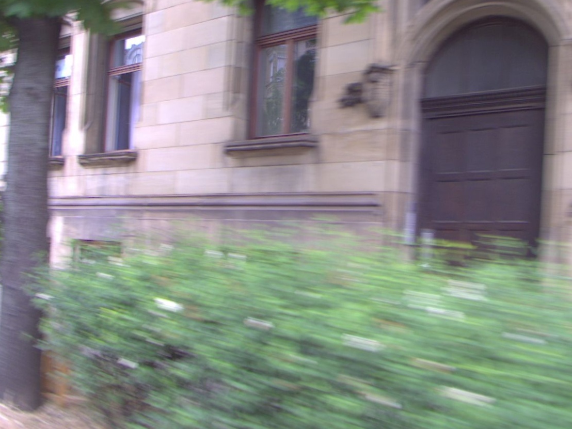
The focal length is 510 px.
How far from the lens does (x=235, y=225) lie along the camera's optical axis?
605 cm

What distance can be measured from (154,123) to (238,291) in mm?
5412

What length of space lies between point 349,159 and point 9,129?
10.3 feet

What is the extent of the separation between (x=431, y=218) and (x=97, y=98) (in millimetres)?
5636

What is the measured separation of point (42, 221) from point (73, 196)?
5223mm

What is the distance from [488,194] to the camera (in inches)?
190

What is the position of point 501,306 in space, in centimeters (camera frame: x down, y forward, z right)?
(25, 141, 62)

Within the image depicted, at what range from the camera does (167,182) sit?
6.91m

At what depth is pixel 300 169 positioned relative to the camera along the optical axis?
5701mm

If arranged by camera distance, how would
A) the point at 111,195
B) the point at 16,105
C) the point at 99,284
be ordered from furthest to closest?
the point at 111,195, the point at 16,105, the point at 99,284

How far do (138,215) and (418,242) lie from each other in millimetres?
3850

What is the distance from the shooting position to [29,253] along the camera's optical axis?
10.3 ft

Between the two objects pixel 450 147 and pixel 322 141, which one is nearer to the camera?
pixel 450 147

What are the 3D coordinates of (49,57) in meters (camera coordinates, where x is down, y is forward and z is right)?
(-0.91, 3.26, -1.41)

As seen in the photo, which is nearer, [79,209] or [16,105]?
[16,105]

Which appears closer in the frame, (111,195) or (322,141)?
(322,141)

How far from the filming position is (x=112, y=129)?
8405 mm

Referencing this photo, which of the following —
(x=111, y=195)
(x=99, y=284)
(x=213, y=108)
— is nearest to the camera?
(x=99, y=284)

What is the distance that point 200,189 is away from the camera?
21.5 feet

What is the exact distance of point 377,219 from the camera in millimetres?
5000

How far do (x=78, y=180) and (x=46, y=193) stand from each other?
5120 millimetres

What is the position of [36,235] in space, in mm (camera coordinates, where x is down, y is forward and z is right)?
(127, 3202, -1502)

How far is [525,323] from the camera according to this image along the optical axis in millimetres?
4534
